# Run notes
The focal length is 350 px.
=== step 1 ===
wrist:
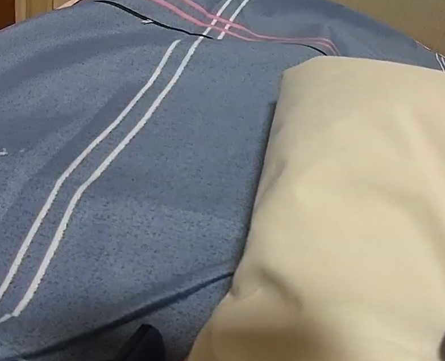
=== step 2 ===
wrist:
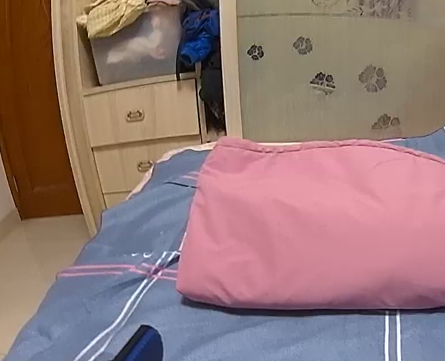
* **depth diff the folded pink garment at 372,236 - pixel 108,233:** -26.4 cm
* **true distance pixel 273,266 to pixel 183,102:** 89.6 cm
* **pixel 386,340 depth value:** 30.6 cm
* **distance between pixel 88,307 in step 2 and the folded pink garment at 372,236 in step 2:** 36.2 cm
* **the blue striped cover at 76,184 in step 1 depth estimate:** 15.5 cm
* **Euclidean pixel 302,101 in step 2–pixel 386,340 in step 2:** 87.9 cm
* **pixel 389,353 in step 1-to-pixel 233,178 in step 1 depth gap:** 8.9 cm
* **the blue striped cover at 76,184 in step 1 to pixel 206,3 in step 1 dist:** 23.1 cm
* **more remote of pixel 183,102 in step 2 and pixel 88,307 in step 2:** pixel 183,102 in step 2
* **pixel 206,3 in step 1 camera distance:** 30.6 cm
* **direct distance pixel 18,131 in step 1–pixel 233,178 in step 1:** 12.6 cm
